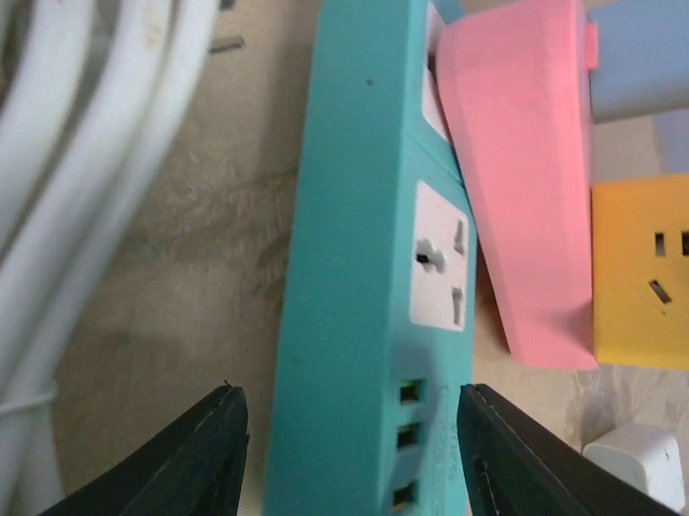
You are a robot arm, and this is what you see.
[request] Compared with the teal block near (352, 343), is the yellow block near (640, 214) further right or left in the photo?
[reply] right
[request] Are the fingertips left or right of the pink block near (512, 61) from this viewpoint?
[reply] left
[request] Vertically in the image, from the yellow block near (640, 214) to the pink block near (512, 61): up or down?
[reply] up
[request] With the pink block near (512, 61) as the fixed target, is the teal block near (352, 343) moved down or up in the image?
[reply] up
